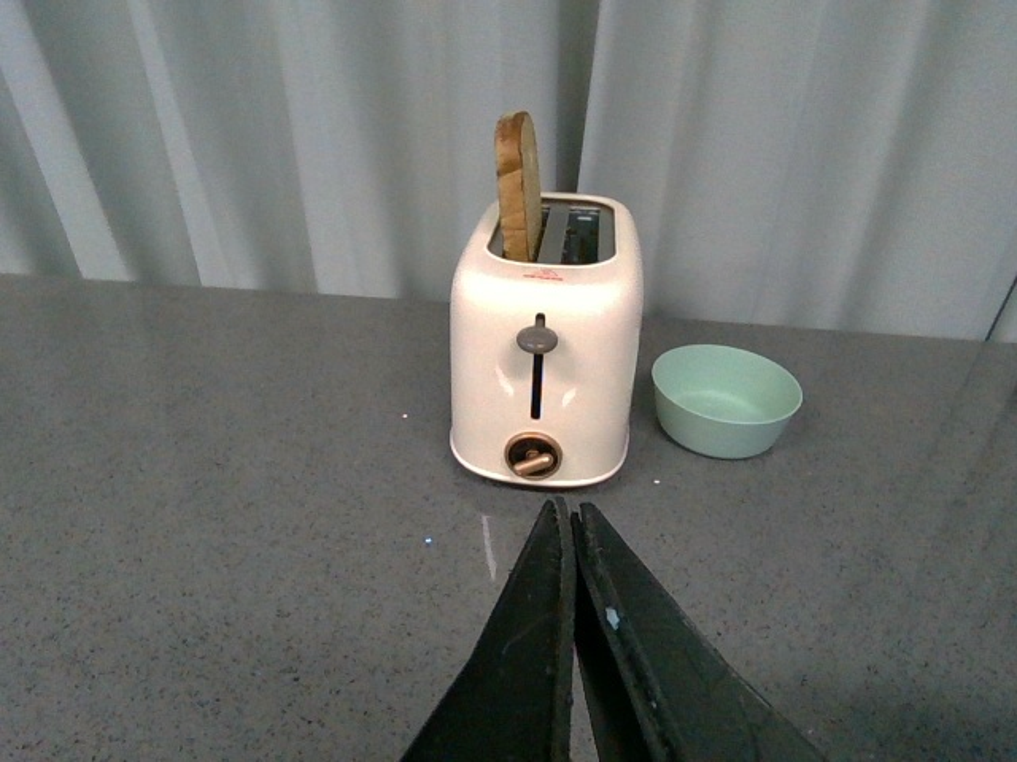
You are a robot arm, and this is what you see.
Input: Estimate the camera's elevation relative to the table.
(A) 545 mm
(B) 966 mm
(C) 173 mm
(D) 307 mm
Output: D
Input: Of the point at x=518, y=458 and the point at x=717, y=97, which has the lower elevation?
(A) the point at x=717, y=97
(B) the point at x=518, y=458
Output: B
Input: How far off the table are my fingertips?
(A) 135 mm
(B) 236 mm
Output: B
